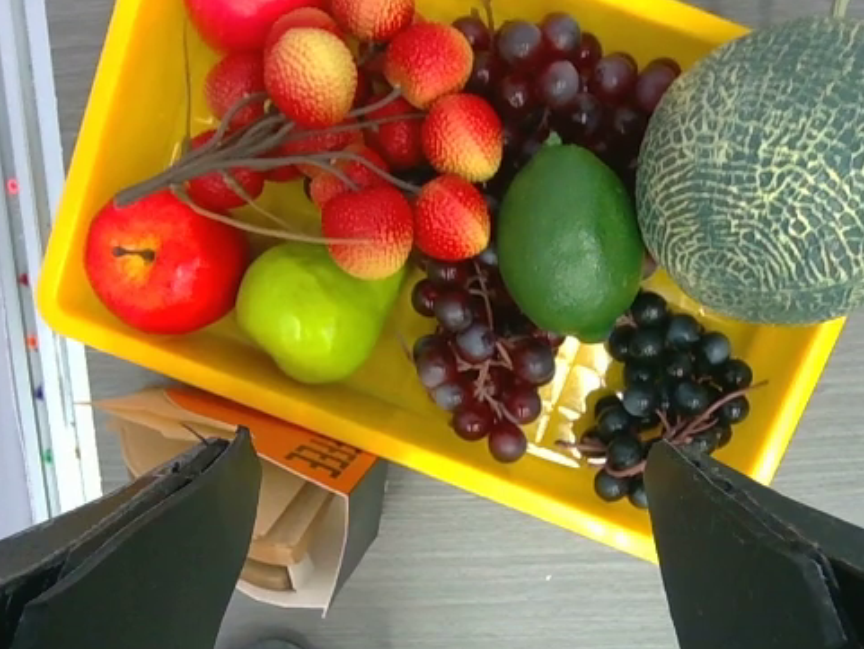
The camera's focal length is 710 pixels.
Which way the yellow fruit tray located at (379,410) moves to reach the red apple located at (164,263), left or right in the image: left.
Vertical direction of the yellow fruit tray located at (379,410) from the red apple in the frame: down
